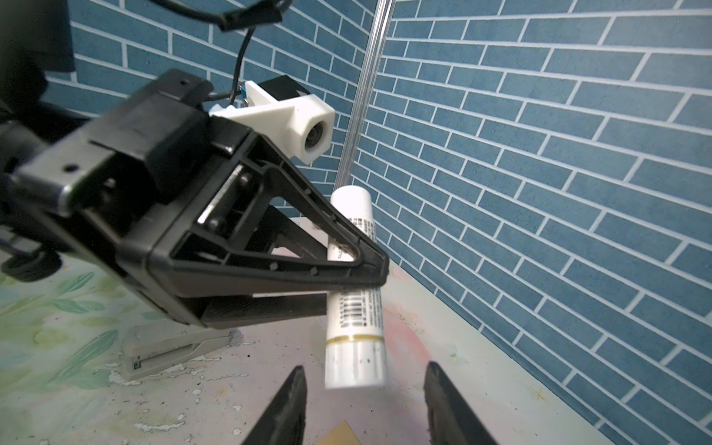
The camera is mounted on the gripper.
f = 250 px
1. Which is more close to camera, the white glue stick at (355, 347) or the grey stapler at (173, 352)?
white glue stick
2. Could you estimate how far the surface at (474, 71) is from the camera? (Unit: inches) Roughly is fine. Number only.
21
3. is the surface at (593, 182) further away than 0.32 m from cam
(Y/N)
Y
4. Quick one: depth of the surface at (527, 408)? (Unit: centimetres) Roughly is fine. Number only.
40
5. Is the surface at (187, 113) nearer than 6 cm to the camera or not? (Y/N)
N
